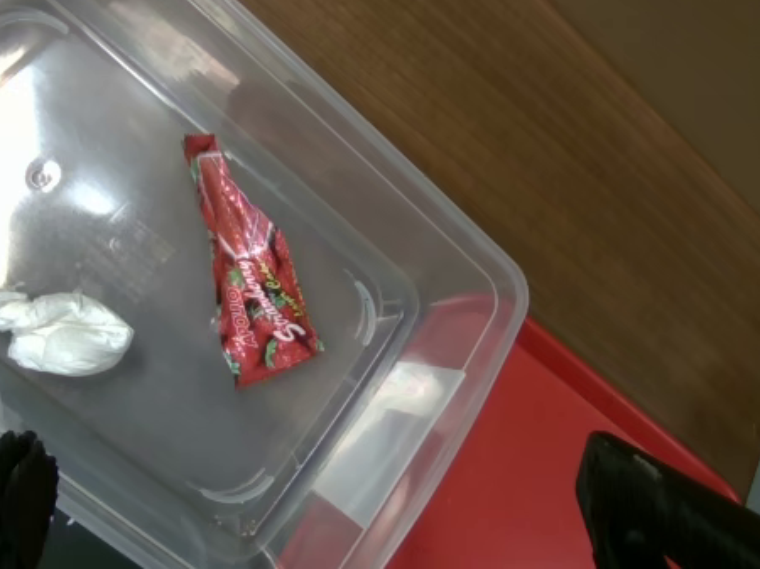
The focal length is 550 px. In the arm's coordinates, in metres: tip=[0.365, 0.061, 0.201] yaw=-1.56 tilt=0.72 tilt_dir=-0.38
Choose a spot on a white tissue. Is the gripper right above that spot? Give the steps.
White tissue: at (70, 335)
Where the gripper would land: (190, 406)
Gap right in the picture ≈ -0.059 m
Gap up in the picture ≈ 0.033 m
Picture right, in the arm's axes = (cos(yaw), sin(yaw)) = (cos(-1.56), sin(-1.56)) = (0.011, -1.000)
Picture up, in the arm's axes = (-sin(yaw), cos(yaw)) = (1.000, 0.011)
Move = gap right × picture right + gap up × picture up = -0.059 × (0.011, -1.000) + 0.033 × (1.000, 0.011) = (0.032, 0.059) m
Goal = tip + move = (0.365, 0.061) + (0.032, 0.059) = (0.397, 0.120) m
Length of the move = √(0.032² + 0.059²) = 0.067 m
Lined up (within 0.02 m)? 0.067 ≥ 0.02, so no
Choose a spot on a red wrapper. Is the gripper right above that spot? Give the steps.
Red wrapper: at (269, 338)
Where the gripper would land: (190, 406)
Gap right in the picture ≈ 0.038 m
Gap up in the picture ≈ 0.036 m
Picture right, in the arm's axes = (cos(yaw), sin(yaw)) = (cos(-1.56), sin(-1.56)) = (0.011, -1.000)
Picture up, in the arm's axes = (-sin(yaw), cos(yaw)) = (1.000, 0.011)
Move = gap right × picture right + gap up × picture up = 0.038 × (0.011, -1.000) + 0.036 × (1.000, 0.011) = (0.036, -0.038) m
Goal = tip + move = (0.365, 0.061) + (0.036, -0.038) = (0.401, 0.023) m
Length of the move = √(0.036² + (-0.038)²) = 0.052 m
Lined up (within 0.02 m)? 0.052 ≥ 0.02, so no
